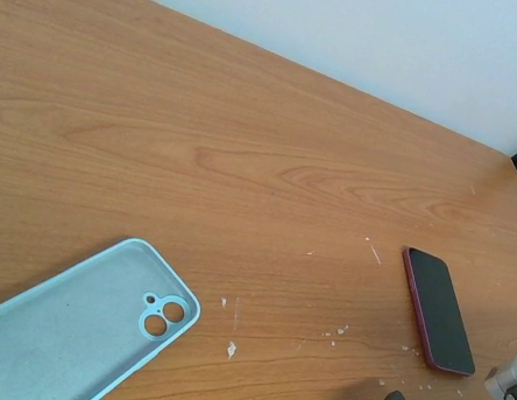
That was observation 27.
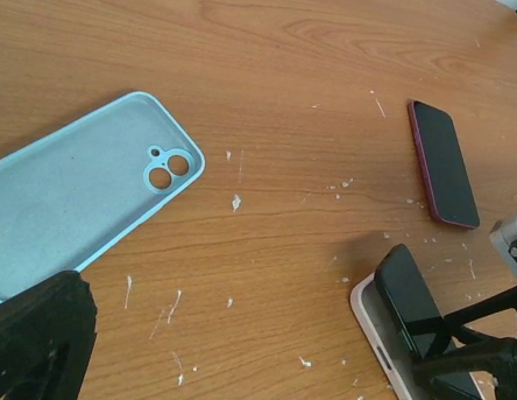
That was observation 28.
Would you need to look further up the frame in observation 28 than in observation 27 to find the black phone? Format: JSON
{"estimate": "yes"}

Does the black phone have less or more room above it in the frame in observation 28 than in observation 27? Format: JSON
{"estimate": "less"}

